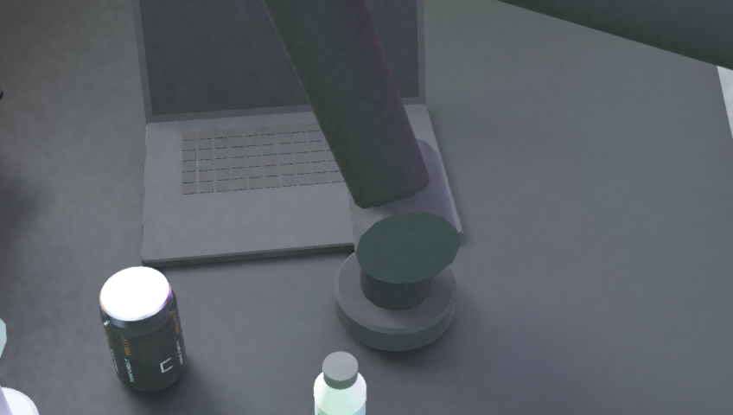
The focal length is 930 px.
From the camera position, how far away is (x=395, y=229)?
817 mm

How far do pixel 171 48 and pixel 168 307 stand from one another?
414mm

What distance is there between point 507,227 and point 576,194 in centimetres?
10.4

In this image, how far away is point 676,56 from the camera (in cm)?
130.1

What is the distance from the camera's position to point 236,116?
1.167 m

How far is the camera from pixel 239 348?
92.6 cm

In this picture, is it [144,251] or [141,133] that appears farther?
[141,133]

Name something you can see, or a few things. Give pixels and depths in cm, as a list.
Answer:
- laptop [249,132]: 114.4 cm
- jar [143,328]: 82.3 cm
- bottle [340,386]: 78.3 cm

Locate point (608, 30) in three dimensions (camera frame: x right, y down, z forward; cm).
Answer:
(16.7, -12.2, 64.3)

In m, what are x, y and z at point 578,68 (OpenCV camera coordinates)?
(0.290, -0.189, 1.276)

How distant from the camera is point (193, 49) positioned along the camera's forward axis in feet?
3.719

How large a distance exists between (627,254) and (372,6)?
0.425 metres

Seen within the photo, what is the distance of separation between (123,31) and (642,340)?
81.9 centimetres

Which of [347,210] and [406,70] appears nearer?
[347,210]

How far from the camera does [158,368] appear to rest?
0.862 metres

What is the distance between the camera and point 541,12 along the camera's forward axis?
0.644 meters

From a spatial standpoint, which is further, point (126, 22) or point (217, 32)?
point (126, 22)

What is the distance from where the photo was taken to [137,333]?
32.37 inches
